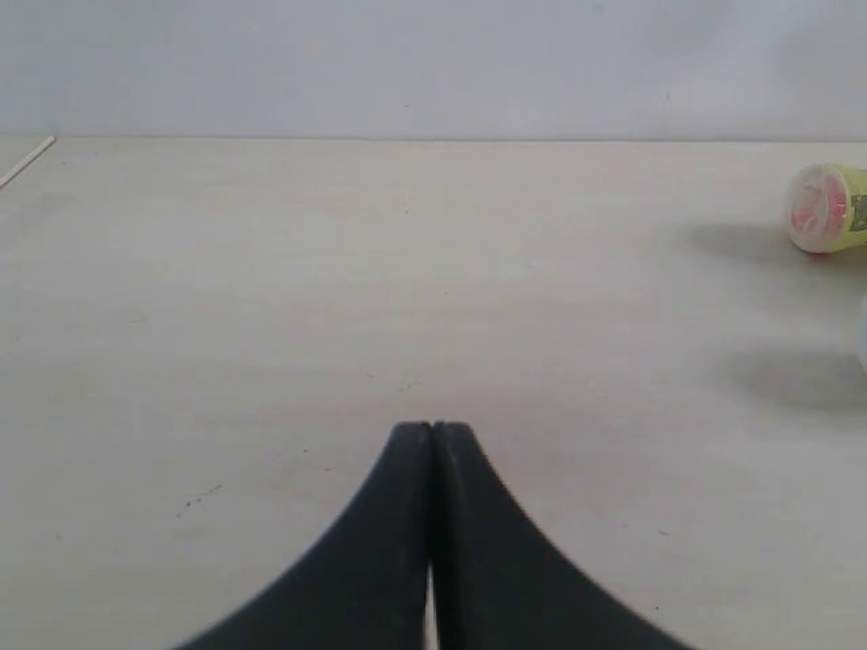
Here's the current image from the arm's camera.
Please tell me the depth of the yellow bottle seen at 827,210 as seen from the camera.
about 44.9 centimetres
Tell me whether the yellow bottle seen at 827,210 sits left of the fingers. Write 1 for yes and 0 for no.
0
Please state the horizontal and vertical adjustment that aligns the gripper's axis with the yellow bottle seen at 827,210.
right by 26.2 centimetres; down by 3.3 centimetres
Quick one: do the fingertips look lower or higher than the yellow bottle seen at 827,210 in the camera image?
lower
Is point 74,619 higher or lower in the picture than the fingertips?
lower
